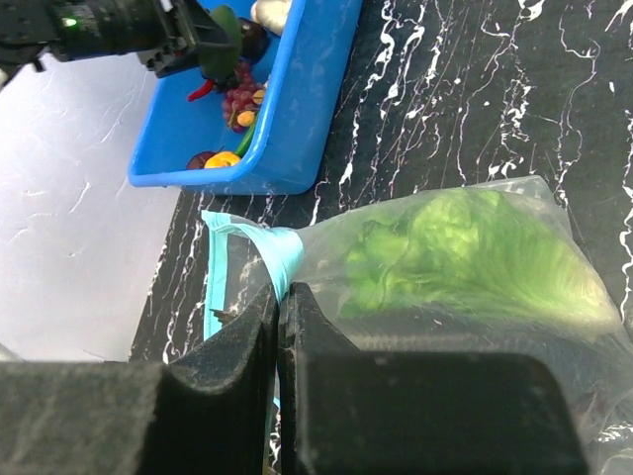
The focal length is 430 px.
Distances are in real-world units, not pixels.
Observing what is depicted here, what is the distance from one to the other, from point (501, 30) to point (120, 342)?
0.755 meters

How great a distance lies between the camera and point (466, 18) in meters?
0.471

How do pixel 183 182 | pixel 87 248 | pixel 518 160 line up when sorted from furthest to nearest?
pixel 87 248 → pixel 183 182 → pixel 518 160

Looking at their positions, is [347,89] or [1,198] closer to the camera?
[347,89]

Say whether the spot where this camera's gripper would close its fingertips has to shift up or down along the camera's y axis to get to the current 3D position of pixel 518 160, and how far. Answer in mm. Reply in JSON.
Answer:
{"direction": "up", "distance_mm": 87}

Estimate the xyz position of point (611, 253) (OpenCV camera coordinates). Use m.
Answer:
(0.217, 0.012, 0.318)

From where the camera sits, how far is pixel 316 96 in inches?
20.42

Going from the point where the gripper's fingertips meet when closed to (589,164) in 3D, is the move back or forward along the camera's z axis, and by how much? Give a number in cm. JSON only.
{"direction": "forward", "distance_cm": 19.7}

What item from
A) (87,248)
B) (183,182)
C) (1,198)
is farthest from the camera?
(87,248)

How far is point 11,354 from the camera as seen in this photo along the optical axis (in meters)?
0.386

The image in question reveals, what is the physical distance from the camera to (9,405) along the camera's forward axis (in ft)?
0.104

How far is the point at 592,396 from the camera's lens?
0.289 meters

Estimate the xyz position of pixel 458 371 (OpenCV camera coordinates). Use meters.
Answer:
(0.011, 0.011, 0.034)

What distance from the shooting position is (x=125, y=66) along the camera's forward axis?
0.725 m

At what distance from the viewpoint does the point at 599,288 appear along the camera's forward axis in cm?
30.9

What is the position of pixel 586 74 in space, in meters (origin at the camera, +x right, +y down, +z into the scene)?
(0.230, -0.139, 0.370)

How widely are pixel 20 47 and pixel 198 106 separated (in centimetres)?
33.2

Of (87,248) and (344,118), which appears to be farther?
(87,248)

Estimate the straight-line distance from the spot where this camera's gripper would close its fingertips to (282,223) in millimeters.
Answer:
422

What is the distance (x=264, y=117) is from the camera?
1.447 ft

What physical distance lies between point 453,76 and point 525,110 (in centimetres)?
9.5

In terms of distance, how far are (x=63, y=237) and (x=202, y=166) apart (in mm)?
261

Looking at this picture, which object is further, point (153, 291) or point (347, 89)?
point (153, 291)

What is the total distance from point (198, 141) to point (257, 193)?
18.2cm

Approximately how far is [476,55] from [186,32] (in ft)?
1.029

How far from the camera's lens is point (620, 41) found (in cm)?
36.0

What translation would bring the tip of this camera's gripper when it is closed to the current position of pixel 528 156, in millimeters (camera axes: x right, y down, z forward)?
(198, -89, 232)
